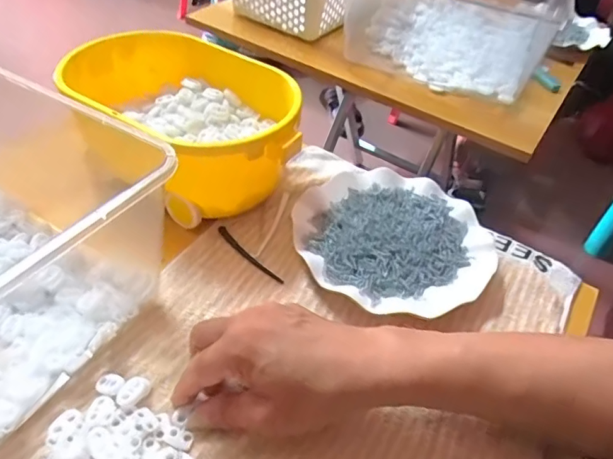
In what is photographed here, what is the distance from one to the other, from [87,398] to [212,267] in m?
0.143

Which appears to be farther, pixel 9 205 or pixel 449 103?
pixel 449 103

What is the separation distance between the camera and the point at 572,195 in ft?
4.661

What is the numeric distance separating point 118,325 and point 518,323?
325 mm

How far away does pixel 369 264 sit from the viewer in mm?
431

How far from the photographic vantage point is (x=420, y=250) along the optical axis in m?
0.452

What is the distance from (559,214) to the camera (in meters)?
1.455

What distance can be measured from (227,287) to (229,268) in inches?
0.81

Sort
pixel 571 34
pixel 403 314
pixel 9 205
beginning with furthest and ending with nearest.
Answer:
pixel 571 34 → pixel 9 205 → pixel 403 314

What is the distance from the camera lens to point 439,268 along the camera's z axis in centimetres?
44.5

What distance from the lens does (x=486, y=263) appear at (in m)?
0.445

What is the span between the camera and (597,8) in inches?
51.26

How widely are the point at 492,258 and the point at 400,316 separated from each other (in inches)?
4.54

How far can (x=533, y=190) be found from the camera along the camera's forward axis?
1.433 metres

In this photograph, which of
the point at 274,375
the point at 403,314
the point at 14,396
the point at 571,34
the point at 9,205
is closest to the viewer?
the point at 274,375

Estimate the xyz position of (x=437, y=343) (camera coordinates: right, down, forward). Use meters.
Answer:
(0.083, 0.072, 0.310)

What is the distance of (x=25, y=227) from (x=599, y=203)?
1480mm

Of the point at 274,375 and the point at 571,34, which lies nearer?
the point at 274,375

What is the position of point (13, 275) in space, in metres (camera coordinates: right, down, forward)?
(-0.143, 0.023, 0.240)

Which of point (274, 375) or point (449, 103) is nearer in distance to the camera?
point (274, 375)

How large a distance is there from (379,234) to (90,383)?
271mm

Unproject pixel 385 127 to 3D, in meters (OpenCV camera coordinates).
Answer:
(0.213, -0.274, 1.319)

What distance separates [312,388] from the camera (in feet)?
0.965
